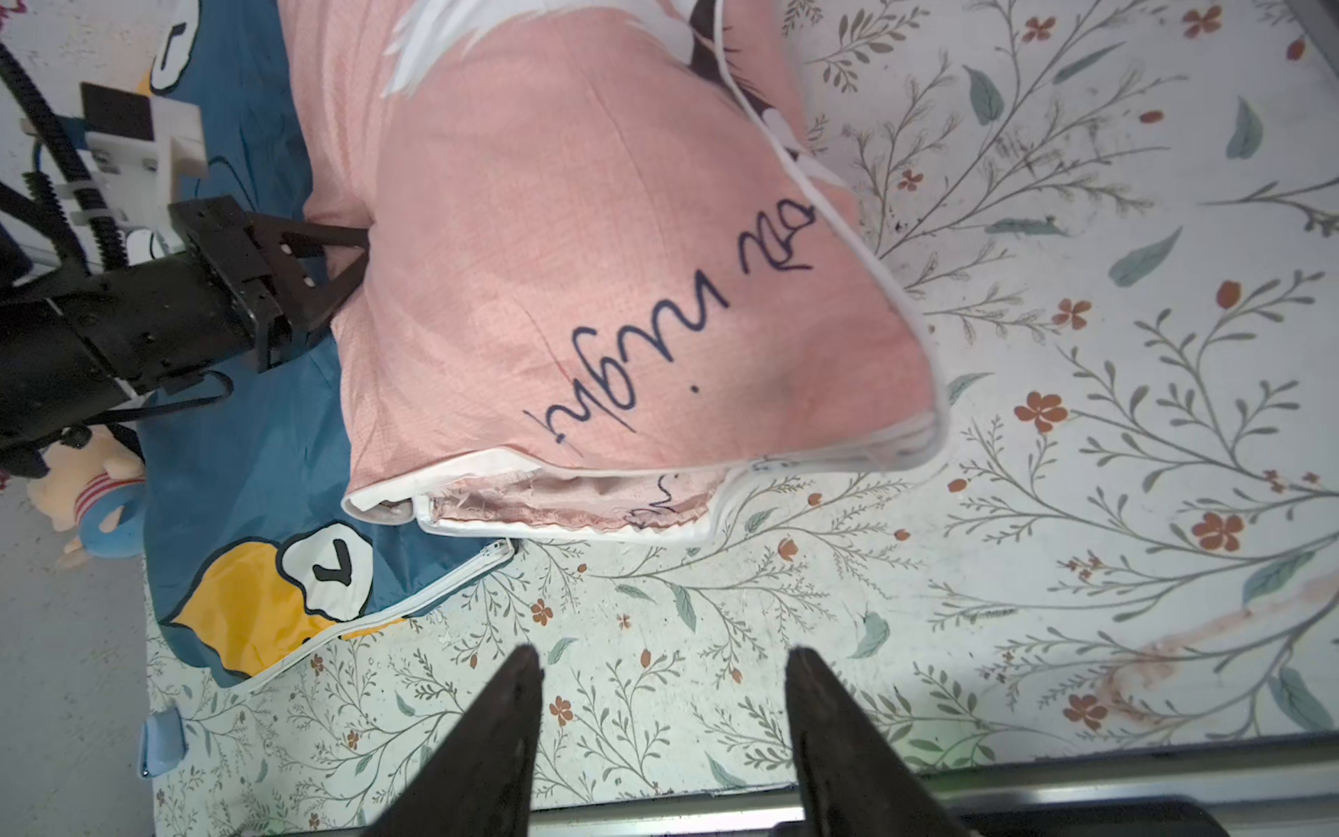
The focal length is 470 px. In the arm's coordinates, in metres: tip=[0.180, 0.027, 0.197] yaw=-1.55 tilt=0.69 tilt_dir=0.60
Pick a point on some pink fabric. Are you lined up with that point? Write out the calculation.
Pink fabric: at (569, 176)
Going straight down, the gripper lands at: (806, 537)
Gap right in the picture: about -0.047 m
Gap up in the picture: about 0.126 m
Picture right, in the arm's axes = (cos(yaw), sin(yaw)) = (cos(-1.55), sin(-1.55)) = (0.021, -1.000)
Picture up, in the arm's axes = (-sin(yaw), cos(yaw)) = (1.000, 0.021)
Move = gap right * picture right + gap up * picture up = -0.047 * (0.021, -1.000) + 0.126 * (1.000, 0.021) = (0.125, 0.050) m
Target = tip + move = (0.180, 0.027) + (0.125, 0.050) = (0.305, 0.077) m
Length of the move = sqrt(0.125^2 + 0.050^2) = 0.135 m
Lined up (within 0.02 m)? 0.135 >= 0.02, so no
